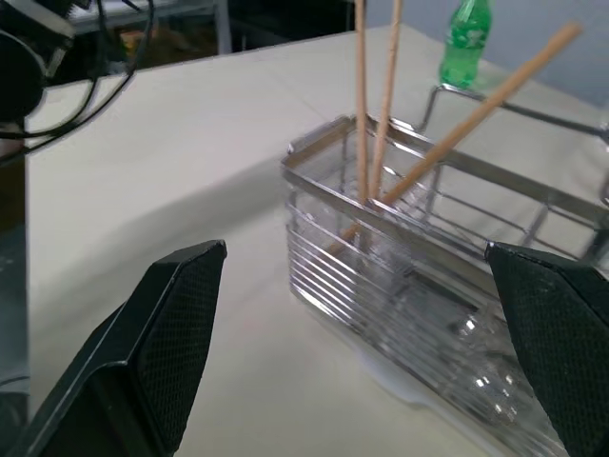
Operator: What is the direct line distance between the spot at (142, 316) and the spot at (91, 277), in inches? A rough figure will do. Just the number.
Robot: 13
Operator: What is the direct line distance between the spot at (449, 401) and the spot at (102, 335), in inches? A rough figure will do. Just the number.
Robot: 10
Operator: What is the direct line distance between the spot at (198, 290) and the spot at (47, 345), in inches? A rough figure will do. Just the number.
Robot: 12
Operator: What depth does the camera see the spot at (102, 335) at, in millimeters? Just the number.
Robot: 61
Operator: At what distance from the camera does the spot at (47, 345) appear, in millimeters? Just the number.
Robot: 299
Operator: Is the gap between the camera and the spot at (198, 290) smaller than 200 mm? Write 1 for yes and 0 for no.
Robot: 1
